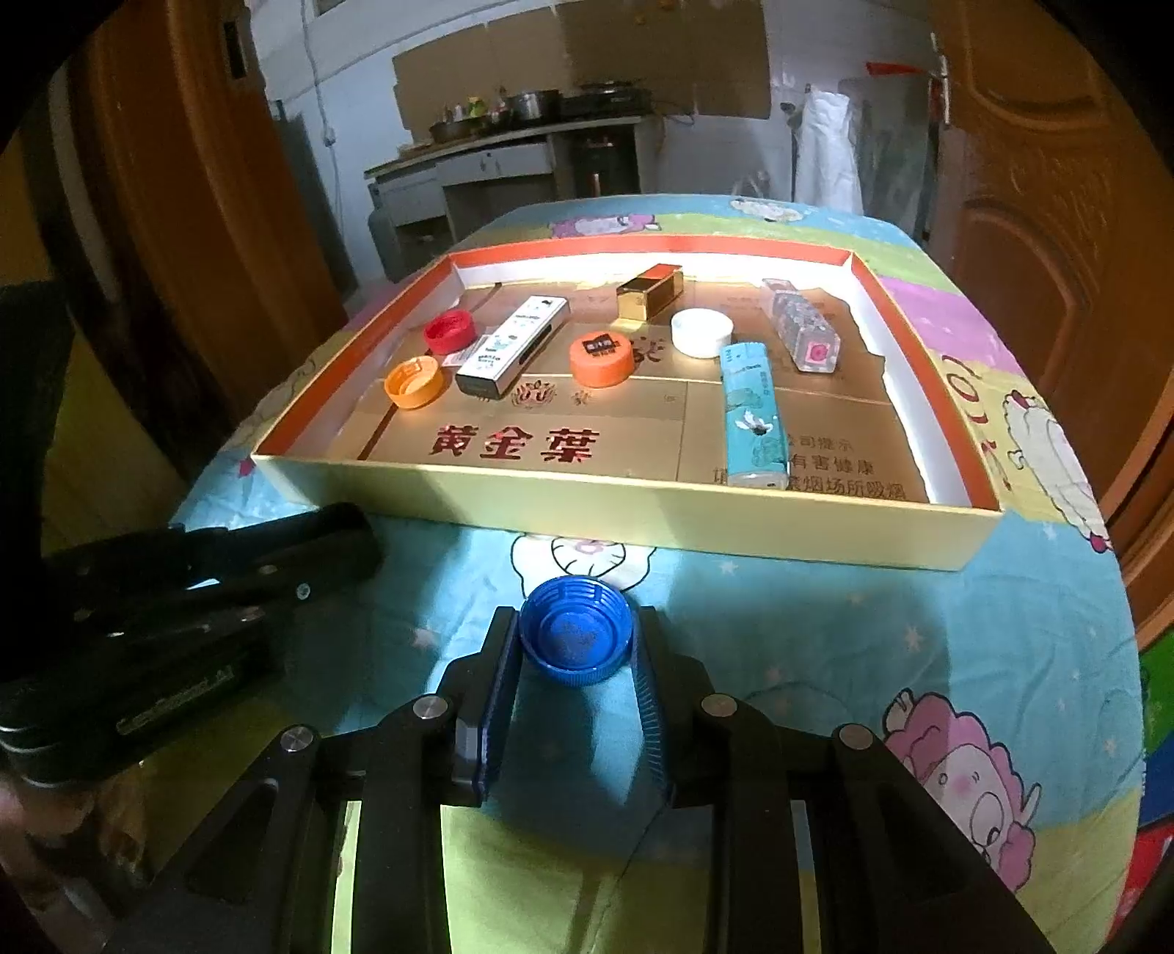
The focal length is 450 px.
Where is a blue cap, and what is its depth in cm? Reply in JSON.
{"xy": [577, 624], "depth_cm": 12.4}
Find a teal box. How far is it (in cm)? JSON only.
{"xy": [756, 452], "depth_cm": 15.0}
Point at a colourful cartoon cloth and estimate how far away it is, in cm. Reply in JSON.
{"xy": [596, 862], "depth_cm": 8.8}
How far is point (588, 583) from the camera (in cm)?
12.7
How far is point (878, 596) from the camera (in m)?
0.121
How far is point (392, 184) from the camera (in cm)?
149.1
